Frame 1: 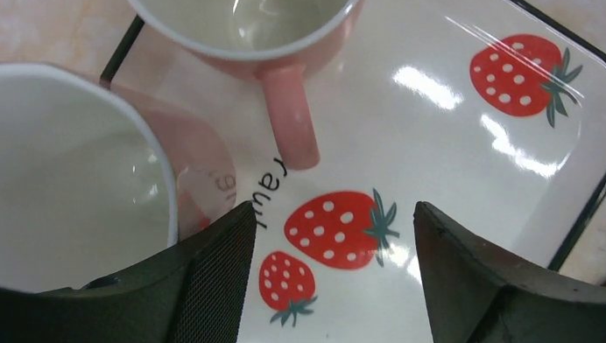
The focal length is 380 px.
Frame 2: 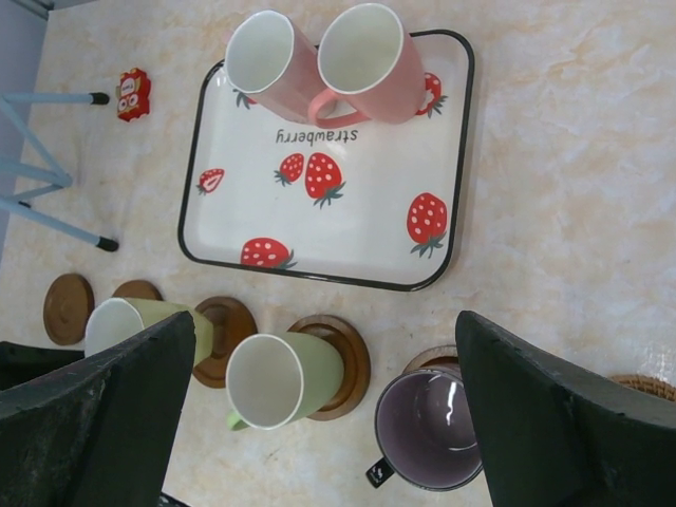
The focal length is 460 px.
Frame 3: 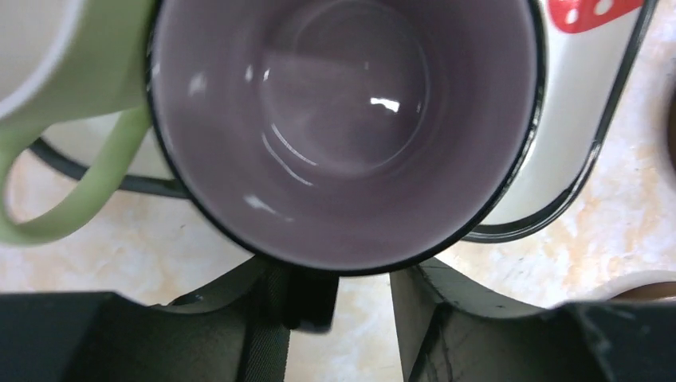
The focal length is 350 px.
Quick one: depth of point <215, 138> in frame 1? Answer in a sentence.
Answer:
The z-distance from the camera to point <215, 138> in frame 1 is 214 millimeters.
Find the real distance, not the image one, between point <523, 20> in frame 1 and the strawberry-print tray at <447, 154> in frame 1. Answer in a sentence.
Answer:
The strawberry-print tray at <447, 154> in frame 1 lies at a distance from point <523, 20> in frame 1 of about 87 millimeters.
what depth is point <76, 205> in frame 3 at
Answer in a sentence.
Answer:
The camera sees point <76, 205> in frame 3 at a depth of 111 millimeters.
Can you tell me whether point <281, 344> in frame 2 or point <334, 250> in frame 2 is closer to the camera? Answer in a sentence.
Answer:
For point <281, 344> in frame 2 versus point <334, 250> in frame 2, closer to the camera is point <281, 344> in frame 2.
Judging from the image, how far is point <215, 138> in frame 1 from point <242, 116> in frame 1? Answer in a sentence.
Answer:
Between point <215, 138> in frame 1 and point <242, 116> in frame 1, the distance is 19 millimeters.
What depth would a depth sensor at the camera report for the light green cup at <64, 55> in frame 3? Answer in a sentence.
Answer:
The z-distance from the camera to the light green cup at <64, 55> in frame 3 is 60 millimeters.
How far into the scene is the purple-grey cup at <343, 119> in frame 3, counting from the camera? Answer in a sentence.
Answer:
The estimated depth of the purple-grey cup at <343, 119> in frame 3 from the camera is 148 millimeters.
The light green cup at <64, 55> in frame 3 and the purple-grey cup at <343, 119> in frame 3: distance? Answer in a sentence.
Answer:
The distance from the light green cup at <64, 55> in frame 3 to the purple-grey cup at <343, 119> in frame 3 is 101 millimeters.
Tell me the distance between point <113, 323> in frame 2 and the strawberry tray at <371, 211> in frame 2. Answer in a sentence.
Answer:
The real-world distance between point <113, 323> in frame 2 and the strawberry tray at <371, 211> in frame 2 is approximately 293 millimeters.
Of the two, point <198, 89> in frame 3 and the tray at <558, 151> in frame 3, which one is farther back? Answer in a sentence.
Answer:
For point <198, 89> in frame 3 versus the tray at <558, 151> in frame 3, the deeper object is the tray at <558, 151> in frame 3.
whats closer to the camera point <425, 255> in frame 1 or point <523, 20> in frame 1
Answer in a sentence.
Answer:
Of point <425, 255> in frame 1 and point <523, 20> in frame 1, nearest the camera position is point <425, 255> in frame 1.
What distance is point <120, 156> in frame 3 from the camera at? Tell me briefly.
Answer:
The camera depth at point <120, 156> in frame 3 is 127 millimeters.
